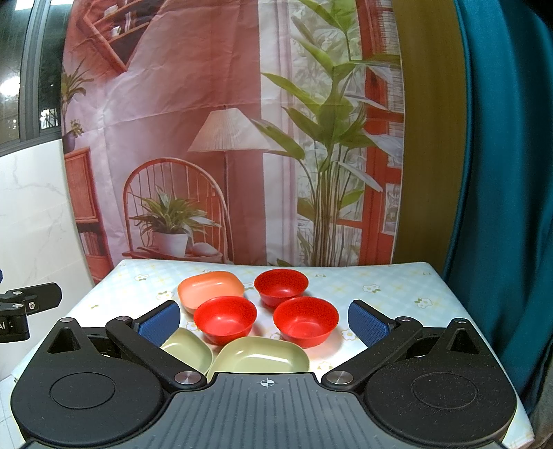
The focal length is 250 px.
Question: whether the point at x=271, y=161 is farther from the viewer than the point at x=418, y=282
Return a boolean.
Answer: true

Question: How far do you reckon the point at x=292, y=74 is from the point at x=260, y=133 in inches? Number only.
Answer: 7.4

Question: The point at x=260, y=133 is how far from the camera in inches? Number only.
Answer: 26.0

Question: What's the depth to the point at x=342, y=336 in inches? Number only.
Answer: 17.7

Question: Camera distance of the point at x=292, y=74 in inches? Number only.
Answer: 22.8

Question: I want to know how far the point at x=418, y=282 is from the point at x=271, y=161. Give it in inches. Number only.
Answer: 20.2

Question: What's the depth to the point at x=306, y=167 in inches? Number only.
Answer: 26.7

